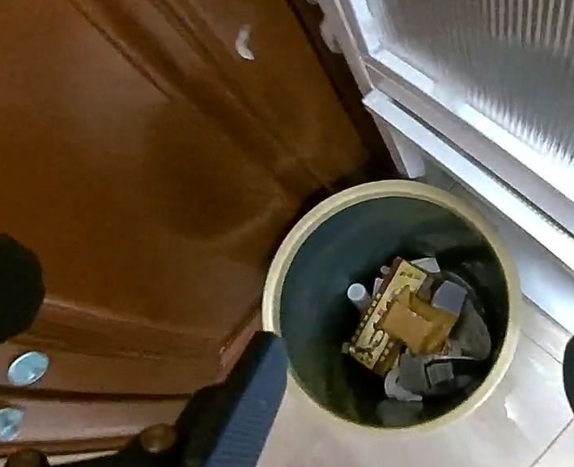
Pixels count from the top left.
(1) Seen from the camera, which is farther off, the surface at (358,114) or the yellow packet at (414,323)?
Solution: yellow packet at (414,323)
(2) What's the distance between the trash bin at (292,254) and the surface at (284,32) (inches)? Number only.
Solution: 8.8
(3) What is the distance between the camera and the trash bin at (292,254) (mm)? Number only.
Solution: 476
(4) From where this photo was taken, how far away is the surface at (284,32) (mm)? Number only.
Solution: 314
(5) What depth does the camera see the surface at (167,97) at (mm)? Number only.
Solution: 296
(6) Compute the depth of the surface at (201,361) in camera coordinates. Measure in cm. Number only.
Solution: 55.8
